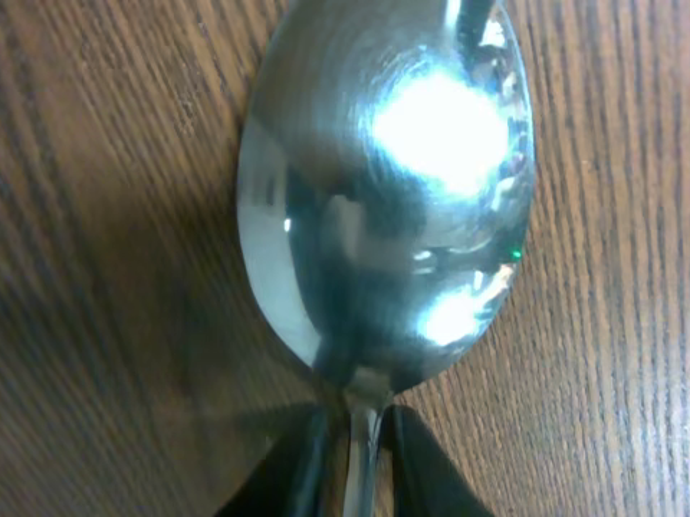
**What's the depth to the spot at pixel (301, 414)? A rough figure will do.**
Around 86 millimetres

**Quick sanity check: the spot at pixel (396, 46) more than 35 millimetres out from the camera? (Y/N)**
Y

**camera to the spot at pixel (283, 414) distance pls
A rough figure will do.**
Around 96 millimetres

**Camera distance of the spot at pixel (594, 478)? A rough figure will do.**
Around 100 millimetres

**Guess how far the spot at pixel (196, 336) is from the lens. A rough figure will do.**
Around 89 millimetres

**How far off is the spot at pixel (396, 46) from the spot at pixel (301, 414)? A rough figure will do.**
Around 64 millimetres

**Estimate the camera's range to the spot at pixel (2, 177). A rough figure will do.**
Around 79 millimetres

